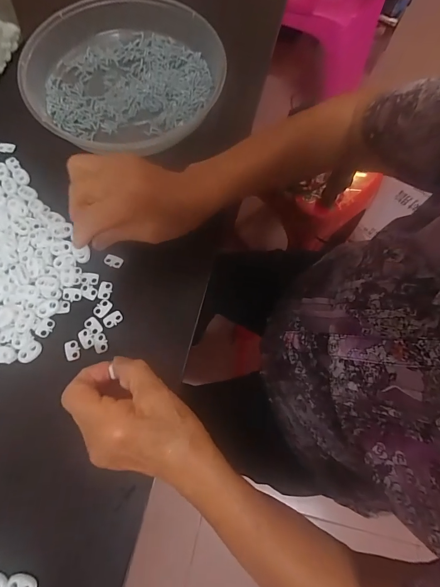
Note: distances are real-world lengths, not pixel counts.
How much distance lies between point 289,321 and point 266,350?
7.9 cm

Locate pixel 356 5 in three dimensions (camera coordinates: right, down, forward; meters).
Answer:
(0.444, -0.934, 1.092)

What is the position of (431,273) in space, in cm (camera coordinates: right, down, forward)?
(16.4, -1.5, 26.2)

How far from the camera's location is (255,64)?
0.883 meters

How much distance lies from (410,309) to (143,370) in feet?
0.712

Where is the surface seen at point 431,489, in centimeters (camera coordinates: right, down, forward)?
(15.2, 14.1, 24.1)

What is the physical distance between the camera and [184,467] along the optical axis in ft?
0.775

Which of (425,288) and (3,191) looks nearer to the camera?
(425,288)

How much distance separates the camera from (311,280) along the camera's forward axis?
1.403ft

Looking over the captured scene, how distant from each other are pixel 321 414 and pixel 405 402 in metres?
0.110

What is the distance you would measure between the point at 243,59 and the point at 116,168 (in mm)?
805

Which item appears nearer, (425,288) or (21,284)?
(425,288)

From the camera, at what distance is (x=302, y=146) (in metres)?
0.341

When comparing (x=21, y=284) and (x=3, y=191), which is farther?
(x=3, y=191)

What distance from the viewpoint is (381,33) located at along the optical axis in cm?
133.8

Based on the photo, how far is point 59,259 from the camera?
347 millimetres

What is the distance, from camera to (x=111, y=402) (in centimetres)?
22.9

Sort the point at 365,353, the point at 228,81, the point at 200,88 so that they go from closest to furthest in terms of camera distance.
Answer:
the point at 365,353, the point at 200,88, the point at 228,81

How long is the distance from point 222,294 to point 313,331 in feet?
0.937

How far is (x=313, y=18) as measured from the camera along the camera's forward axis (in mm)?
987

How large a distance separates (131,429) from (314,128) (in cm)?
32.2

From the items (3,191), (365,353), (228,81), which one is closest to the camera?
(365,353)

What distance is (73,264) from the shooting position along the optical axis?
13.62 inches
